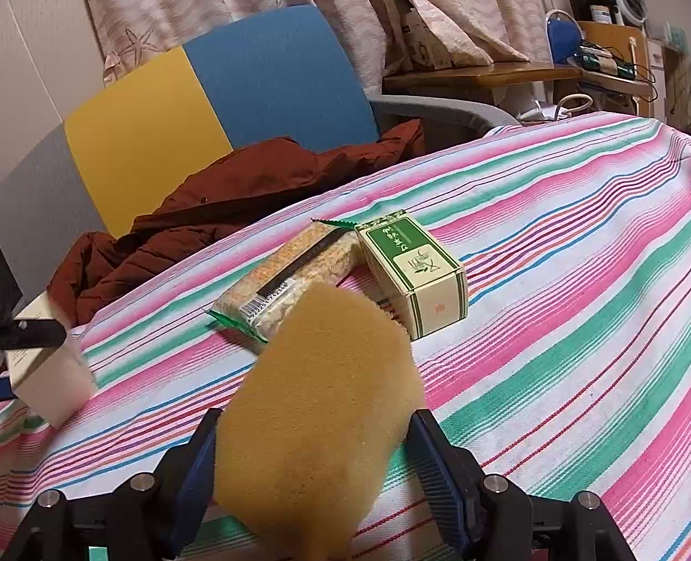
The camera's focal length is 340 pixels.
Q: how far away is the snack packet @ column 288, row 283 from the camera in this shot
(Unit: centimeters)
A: 18 centimeters
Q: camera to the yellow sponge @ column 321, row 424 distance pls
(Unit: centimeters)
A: 9 centimeters
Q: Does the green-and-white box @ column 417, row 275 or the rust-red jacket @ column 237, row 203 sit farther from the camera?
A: the rust-red jacket
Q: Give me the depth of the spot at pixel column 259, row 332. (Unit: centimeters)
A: 17 centimeters
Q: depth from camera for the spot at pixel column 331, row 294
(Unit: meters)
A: 0.11 meters
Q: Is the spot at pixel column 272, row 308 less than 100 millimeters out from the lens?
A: no
